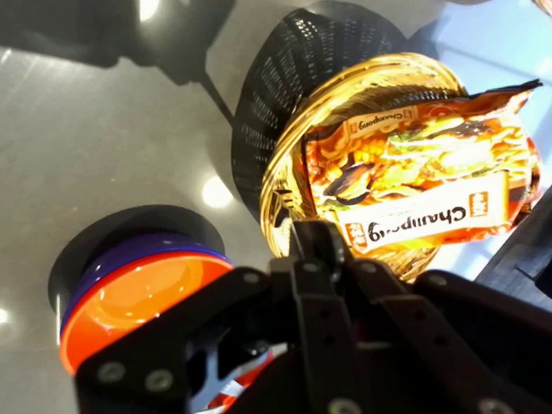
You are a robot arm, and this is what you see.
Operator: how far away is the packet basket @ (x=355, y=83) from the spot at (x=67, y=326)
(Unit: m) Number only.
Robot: 0.241
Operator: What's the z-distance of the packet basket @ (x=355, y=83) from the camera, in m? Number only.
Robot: 0.267
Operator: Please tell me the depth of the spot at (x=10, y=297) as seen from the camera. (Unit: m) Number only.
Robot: 0.300
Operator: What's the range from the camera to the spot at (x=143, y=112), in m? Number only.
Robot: 0.269
